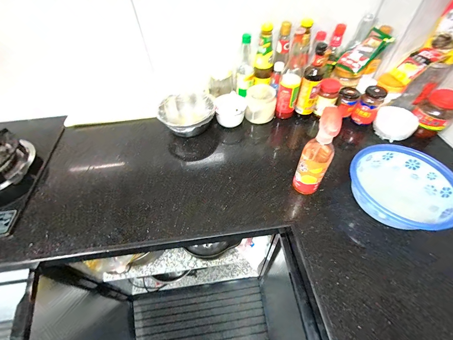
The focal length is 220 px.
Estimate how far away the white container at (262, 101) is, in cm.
78.8
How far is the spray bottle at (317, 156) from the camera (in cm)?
53.0
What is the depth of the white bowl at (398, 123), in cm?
71.7
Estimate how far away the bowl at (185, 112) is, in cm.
76.9
